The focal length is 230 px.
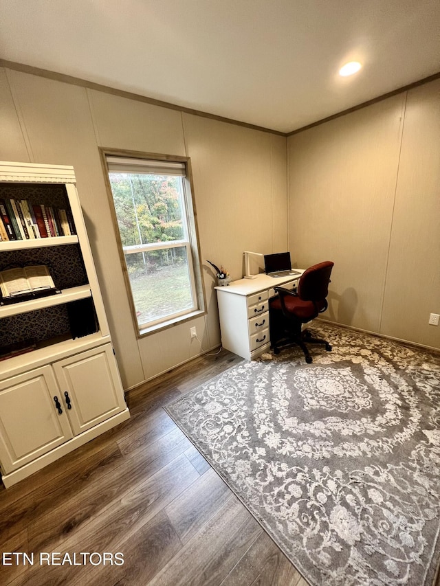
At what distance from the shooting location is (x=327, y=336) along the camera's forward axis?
284 centimetres

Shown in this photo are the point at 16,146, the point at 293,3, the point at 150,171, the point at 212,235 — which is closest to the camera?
the point at 293,3

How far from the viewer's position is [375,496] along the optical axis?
119 cm

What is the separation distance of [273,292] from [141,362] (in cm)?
152

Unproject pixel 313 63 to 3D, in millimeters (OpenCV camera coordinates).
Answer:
(666, -1641, 1653)

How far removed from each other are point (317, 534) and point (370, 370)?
4.85 feet

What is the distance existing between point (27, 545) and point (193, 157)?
287 cm

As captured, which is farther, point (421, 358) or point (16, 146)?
point (421, 358)

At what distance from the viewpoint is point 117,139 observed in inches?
71.2

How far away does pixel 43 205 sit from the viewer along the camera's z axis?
59.8 inches

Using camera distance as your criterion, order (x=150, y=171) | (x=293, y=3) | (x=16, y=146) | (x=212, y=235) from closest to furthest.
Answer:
1. (x=293, y=3)
2. (x=16, y=146)
3. (x=150, y=171)
4. (x=212, y=235)

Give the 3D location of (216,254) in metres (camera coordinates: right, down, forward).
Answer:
(-0.04, -0.43, 2.57)

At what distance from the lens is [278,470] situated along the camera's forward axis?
4.46ft

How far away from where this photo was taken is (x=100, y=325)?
1.64 meters

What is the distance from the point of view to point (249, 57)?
5.05 ft

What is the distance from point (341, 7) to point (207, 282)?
2.08 m

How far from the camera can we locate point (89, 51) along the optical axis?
1.37 metres

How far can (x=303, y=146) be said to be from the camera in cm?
292

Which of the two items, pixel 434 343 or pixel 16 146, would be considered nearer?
pixel 16 146

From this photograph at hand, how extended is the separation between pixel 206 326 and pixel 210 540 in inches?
68.4

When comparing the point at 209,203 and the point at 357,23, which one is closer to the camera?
the point at 357,23

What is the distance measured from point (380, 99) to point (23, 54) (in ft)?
9.44

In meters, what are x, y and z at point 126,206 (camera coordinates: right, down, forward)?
(-0.81, -0.76, 2.02)
